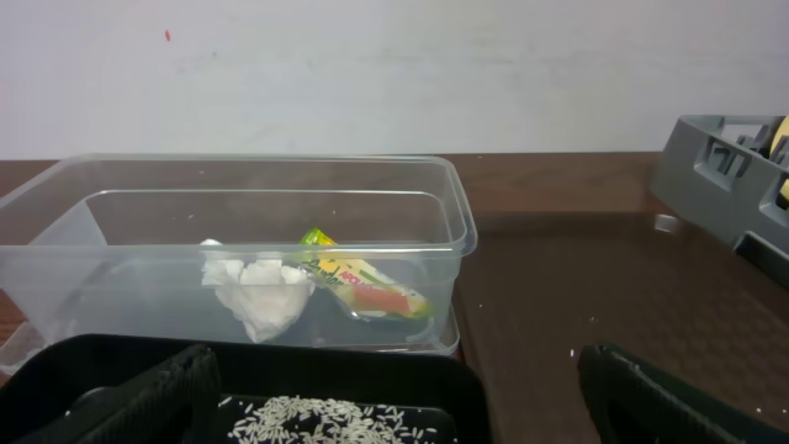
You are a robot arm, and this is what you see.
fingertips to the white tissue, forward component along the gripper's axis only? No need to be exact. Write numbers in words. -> fourteen centimetres
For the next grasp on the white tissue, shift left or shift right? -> left
